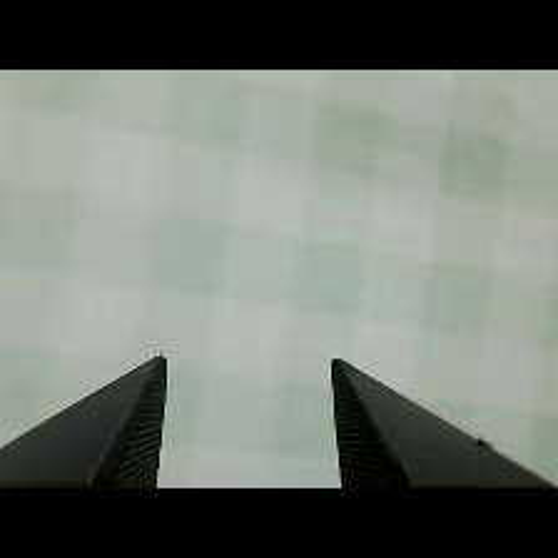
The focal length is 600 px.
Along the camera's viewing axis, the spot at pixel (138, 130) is 301 millimeters out.
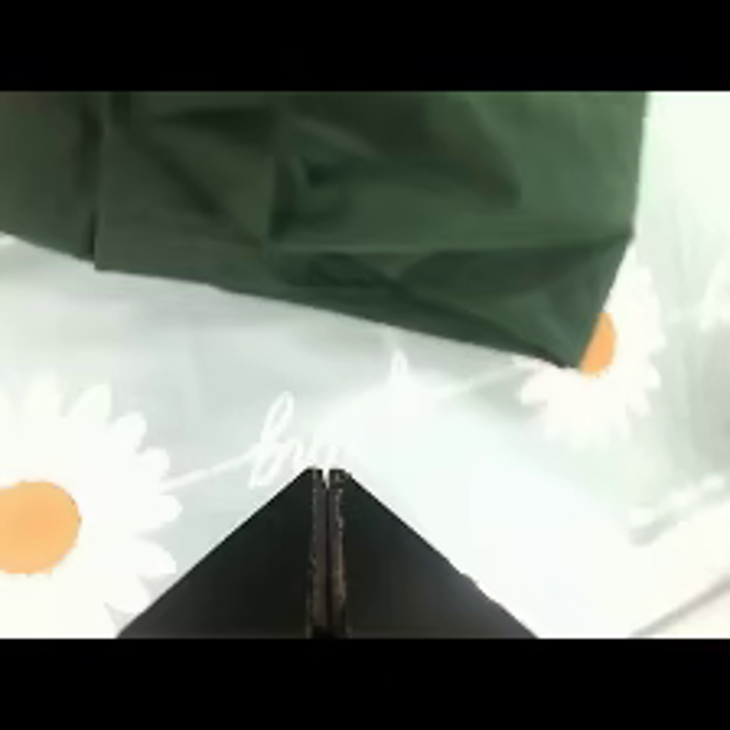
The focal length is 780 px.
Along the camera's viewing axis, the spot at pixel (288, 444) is 355 millimeters out.
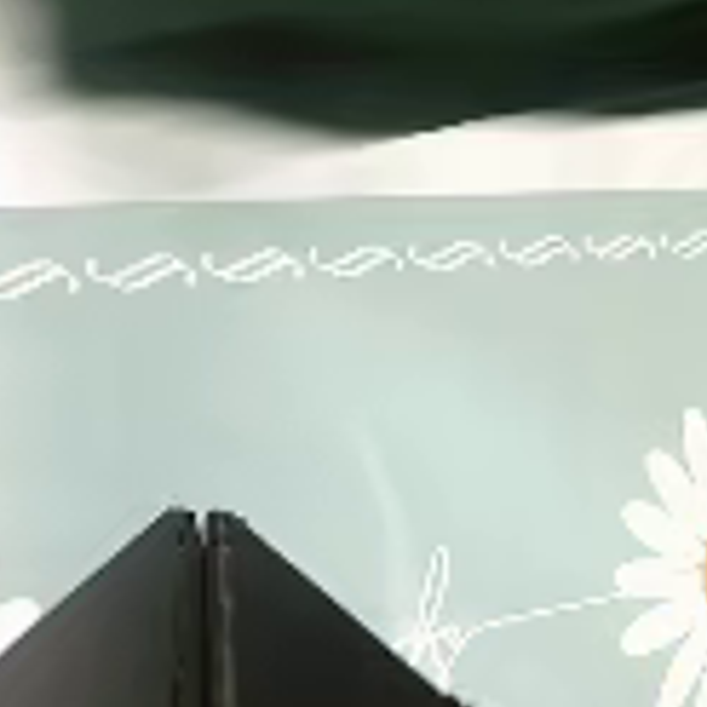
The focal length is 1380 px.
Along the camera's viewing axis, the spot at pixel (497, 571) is 423 millimeters out.
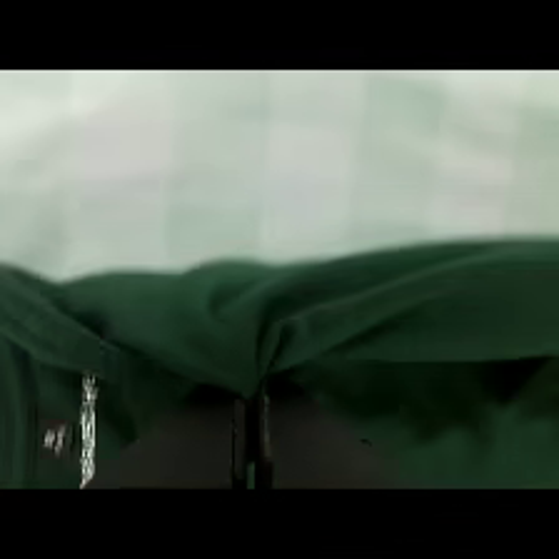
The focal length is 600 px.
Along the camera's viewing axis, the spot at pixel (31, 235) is 229 millimeters out.
